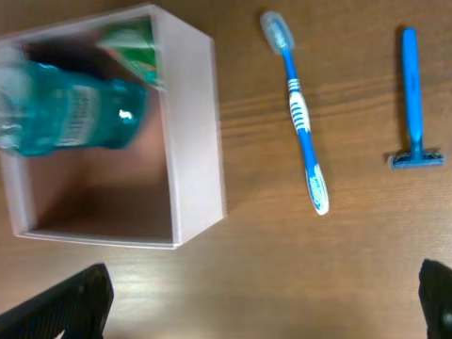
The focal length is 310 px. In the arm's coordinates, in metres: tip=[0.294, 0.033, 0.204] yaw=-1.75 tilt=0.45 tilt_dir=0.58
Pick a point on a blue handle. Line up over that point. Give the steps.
Blue handle: pixel (409, 34)
Going straight down, the gripper lands at: (328, 183)
Error right in the image ≈ 0.063 m
Error up in the image ≈ 0.127 m
Image right, in the arm's axes = (cos(yaw), sin(yaw)) = (cos(-1.75), sin(-1.75)) = (-0.178, -0.984)
Image up, in the arm's axes = (-sin(yaw), cos(yaw)) = (0.984, -0.178)
Move = error right × image right + error up × image up = 0.063 × (-0.178, -0.984) + 0.127 × (0.984, -0.178) = (0.114, -0.085) m
Goal = tip + move = (0.294, 0.033) + (0.114, -0.085) = (0.408, -0.052) m
Length of the move = √(0.114² + (-0.085)²) = 0.142 m
Lined up before the move (within 0.02 m)? 0.142 ≥ 0.02, so no
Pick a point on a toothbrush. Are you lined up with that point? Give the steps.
Toothbrush: pixel (277, 33)
Going straight down, the gripper lands at: (328, 183)
Error right in the image ≈ -0.045 m
Error up in the image ≈ 0.135 m
Image right, in the arm's axes = (cos(yaw), sin(yaw)) = (cos(-1.75), sin(-1.75)) = (-0.178, -0.984)
Image up, in the arm's axes = (-sin(yaw), cos(yaw)) = (0.984, -0.178)
Move = error right × image right + error up × image up = -0.045 × (-0.178, -0.984) + 0.135 × (0.984, -0.178) = (0.141, 0.020) m
Goal = tip + move = (0.294, 0.033) + (0.141, 0.020) = (0.435, 0.053) m
Length of the move = √(0.141² + 0.020²) = 0.142 m
Lined up (within 0.02 m)? 0.142 ≥ 0.02, so no
